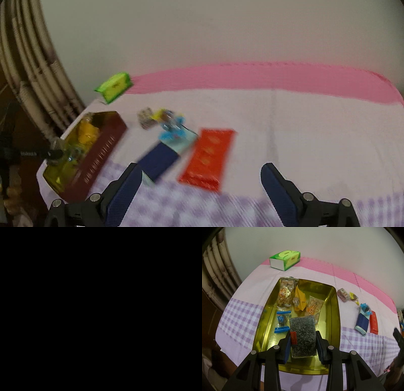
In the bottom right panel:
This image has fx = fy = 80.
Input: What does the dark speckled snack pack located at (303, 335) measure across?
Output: About 3.4 cm
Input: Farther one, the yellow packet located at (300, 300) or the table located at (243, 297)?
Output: The table
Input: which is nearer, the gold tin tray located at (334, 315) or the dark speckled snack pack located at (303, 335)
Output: The dark speckled snack pack
